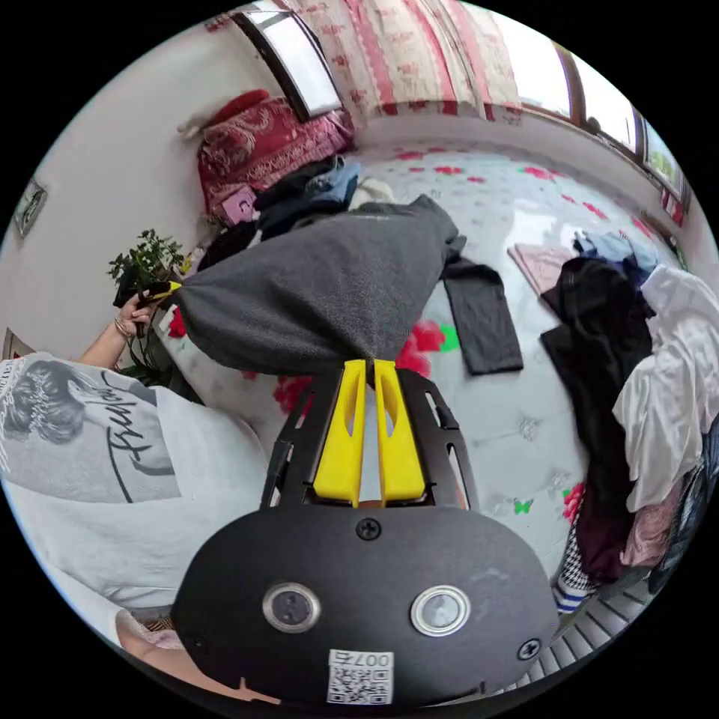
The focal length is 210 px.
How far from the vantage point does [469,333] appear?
0.362 m

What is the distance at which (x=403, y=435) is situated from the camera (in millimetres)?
75

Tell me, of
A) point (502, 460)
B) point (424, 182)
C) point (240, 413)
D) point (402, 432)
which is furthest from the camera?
point (424, 182)

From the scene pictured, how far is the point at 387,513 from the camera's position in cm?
4.7

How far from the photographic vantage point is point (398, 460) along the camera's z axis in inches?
2.62

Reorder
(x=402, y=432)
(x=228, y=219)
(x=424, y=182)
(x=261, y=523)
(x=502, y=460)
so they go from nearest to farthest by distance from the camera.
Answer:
1. (x=261, y=523)
2. (x=402, y=432)
3. (x=502, y=460)
4. (x=424, y=182)
5. (x=228, y=219)

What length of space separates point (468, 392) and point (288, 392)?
34.7 centimetres

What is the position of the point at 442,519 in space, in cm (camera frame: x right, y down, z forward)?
(2.1, 4.0, 4.4)

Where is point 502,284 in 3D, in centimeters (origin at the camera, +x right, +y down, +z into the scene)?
(31.2, -18.1, 38.2)

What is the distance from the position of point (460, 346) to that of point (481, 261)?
0.836ft

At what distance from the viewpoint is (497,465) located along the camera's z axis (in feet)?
0.878

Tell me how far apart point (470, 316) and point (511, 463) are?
277 millimetres

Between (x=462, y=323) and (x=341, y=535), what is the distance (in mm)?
409

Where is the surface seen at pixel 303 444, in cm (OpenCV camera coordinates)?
(-2.1, 2.9, 7.2)

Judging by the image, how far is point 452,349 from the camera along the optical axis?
364mm

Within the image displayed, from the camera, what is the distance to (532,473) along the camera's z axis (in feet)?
0.796

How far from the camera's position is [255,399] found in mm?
437

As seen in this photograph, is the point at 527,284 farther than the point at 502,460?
Yes

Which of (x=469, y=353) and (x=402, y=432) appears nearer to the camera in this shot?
(x=402, y=432)

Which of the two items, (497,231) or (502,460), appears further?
(497,231)

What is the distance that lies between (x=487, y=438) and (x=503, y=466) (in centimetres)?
5.4

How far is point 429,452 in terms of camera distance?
68 mm

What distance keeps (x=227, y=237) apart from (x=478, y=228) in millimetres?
1135
